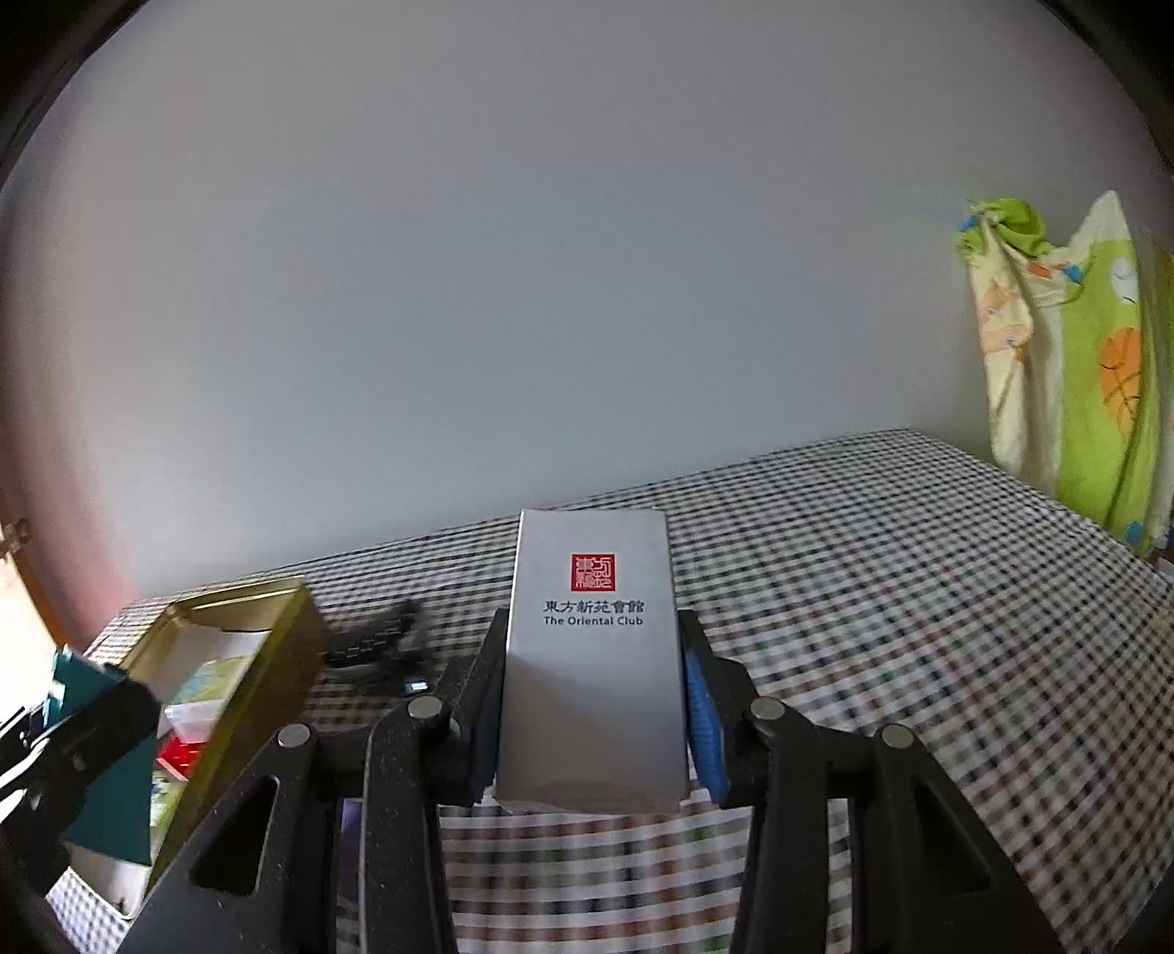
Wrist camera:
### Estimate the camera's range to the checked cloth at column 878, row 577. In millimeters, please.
244

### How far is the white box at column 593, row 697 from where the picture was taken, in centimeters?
9.1

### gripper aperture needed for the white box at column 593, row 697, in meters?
0.039

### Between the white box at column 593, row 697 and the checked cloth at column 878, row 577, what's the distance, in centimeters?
23.8

